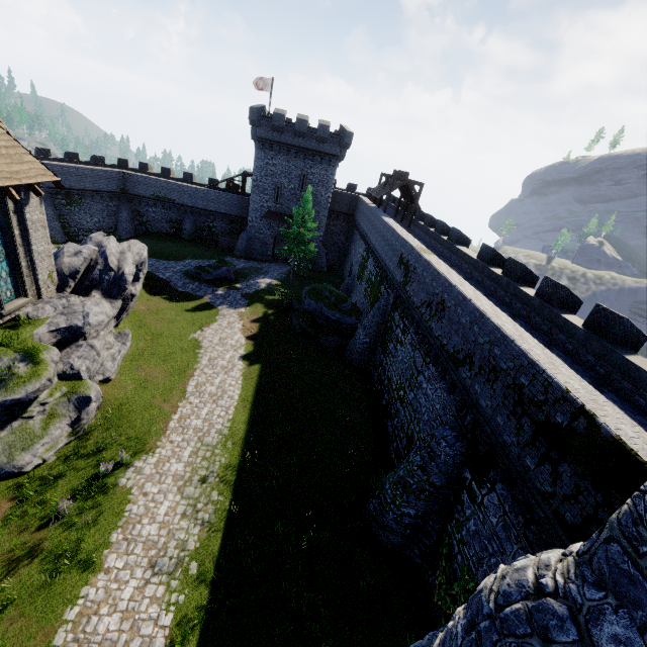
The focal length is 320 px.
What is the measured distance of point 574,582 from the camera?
13.1 feet

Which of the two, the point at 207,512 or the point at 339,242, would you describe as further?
the point at 339,242

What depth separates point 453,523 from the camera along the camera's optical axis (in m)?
11.8

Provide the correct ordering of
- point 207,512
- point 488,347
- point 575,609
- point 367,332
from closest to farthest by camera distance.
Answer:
point 575,609 → point 488,347 → point 207,512 → point 367,332

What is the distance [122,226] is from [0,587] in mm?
43155

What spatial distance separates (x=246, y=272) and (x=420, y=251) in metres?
24.4

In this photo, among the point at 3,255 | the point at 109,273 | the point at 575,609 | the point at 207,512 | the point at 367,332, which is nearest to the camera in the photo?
the point at 575,609

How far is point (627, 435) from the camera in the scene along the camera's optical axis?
6.46 meters

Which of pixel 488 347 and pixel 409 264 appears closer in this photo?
pixel 488 347

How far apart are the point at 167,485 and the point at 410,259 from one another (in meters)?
17.0

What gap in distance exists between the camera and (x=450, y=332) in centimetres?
1335

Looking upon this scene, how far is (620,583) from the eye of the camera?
362 cm

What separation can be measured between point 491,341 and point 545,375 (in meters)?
2.47

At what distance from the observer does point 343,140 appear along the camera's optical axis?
122 ft

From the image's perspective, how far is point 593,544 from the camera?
13.3 ft

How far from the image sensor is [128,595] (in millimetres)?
10438

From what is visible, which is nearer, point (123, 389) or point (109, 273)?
point (123, 389)

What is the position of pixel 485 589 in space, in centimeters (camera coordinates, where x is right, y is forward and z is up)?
(251, 501, -413)

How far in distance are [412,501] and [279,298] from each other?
22.4 metres

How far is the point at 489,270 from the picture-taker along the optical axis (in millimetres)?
18125

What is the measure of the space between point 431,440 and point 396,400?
6.32 meters

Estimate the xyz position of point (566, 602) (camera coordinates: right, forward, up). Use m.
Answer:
(2.98, 3.97, -3.42)

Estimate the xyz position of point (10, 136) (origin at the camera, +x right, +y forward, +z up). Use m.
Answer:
(-13.57, 14.03, 8.09)
